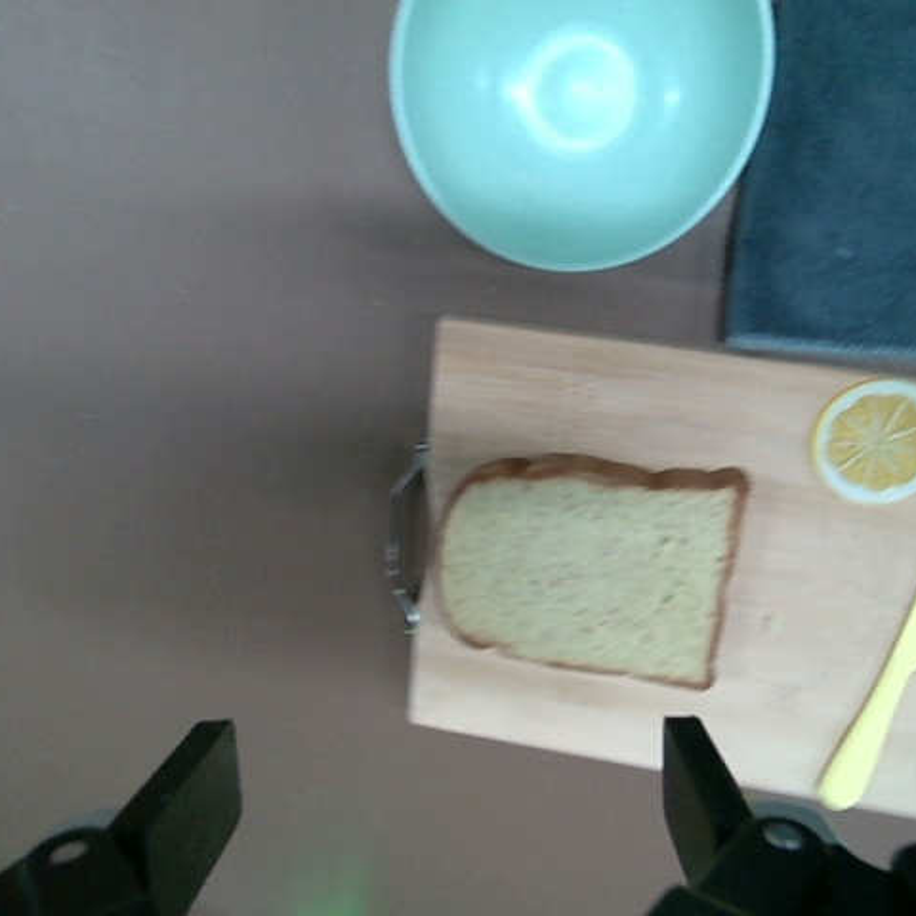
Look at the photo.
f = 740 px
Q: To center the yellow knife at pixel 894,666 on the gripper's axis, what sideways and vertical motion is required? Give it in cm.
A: right 21.0 cm, then down 6.7 cm
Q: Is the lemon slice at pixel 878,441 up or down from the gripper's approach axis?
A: up
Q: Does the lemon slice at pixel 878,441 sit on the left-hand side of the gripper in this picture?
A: no
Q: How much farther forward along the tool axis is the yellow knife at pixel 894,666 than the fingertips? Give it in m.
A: ~0.196 m
